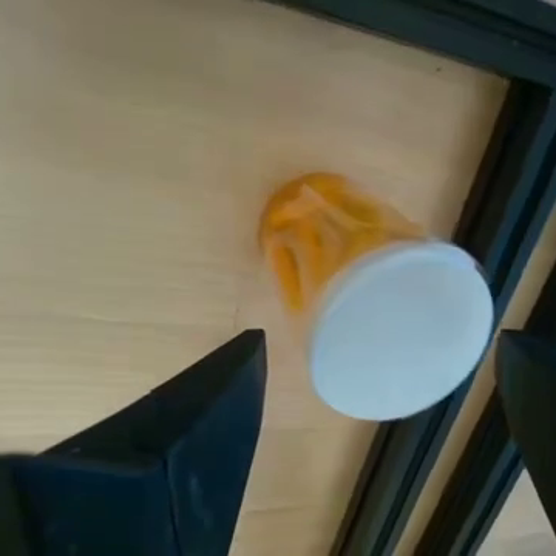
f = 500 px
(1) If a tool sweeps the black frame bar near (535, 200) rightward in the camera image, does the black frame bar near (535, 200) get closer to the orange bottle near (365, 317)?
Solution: No
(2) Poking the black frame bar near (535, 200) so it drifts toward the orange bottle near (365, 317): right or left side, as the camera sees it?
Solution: Right
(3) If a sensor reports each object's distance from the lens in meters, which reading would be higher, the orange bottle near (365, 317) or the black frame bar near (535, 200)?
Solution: The black frame bar
